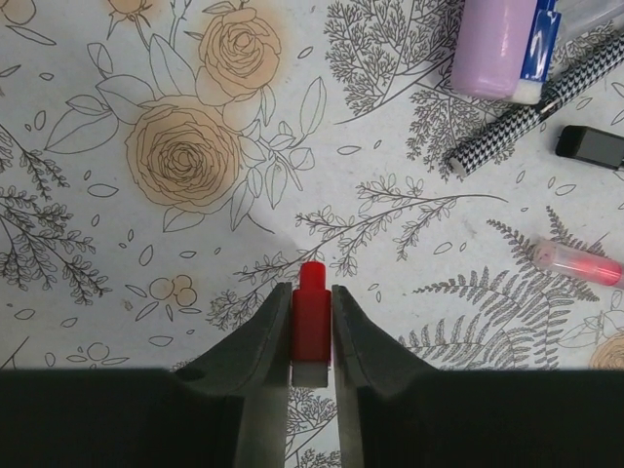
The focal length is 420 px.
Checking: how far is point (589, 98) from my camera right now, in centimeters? Maybe 16.8 centimetres.
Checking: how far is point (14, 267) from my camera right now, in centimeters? Maybe 15.0 centimetres.
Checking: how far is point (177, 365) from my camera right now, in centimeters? Maybe 17.2 centimetres.
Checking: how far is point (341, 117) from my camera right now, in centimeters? Maybe 15.4 centimetres.
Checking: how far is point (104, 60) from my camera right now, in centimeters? Maybe 13.6 centimetres.
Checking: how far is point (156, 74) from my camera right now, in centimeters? Maybe 14.0 centimetres.
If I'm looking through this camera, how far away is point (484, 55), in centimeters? Somewhere near 13.9 centimetres.
